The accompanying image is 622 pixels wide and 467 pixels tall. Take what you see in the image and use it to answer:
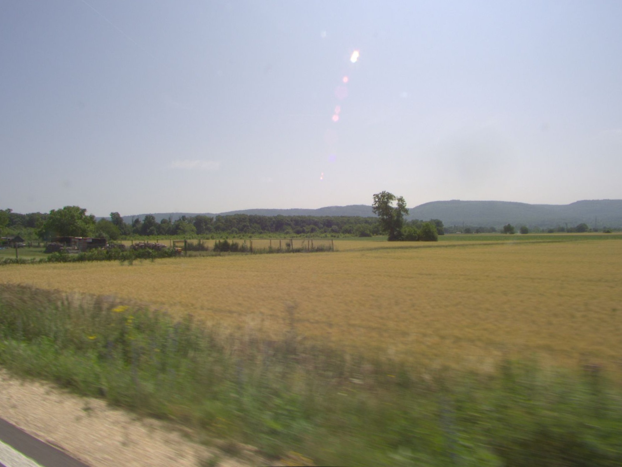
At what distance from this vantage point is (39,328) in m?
6.49

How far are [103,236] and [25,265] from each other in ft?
137

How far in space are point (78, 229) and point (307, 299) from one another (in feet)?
230

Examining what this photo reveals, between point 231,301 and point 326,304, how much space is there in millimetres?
2925

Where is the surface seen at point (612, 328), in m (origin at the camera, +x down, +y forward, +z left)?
(1.95, 8.24, -6.41)

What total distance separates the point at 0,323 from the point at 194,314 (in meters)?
3.70

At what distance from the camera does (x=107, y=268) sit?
80.5 feet

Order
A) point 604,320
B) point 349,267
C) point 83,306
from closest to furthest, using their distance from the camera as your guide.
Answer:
1. point 83,306
2. point 604,320
3. point 349,267

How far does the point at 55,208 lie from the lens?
7065 cm

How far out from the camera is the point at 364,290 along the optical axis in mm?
13817

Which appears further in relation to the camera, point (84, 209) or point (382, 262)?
point (84, 209)

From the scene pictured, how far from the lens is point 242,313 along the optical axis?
10044mm

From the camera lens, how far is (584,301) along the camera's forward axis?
1127cm

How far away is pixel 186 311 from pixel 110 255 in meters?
29.8

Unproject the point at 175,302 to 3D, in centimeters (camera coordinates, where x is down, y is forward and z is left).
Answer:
(205, 1164, 420)

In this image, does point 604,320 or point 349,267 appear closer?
point 604,320

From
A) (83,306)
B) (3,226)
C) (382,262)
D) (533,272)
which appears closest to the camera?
(83,306)

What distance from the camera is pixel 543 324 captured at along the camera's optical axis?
345 inches

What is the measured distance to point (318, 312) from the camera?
33.1 ft

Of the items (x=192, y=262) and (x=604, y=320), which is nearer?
(x=604, y=320)

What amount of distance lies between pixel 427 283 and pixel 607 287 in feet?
21.7

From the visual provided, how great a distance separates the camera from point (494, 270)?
68.7 ft

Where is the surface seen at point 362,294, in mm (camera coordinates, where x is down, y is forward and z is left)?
(1958, 12726, -1695)
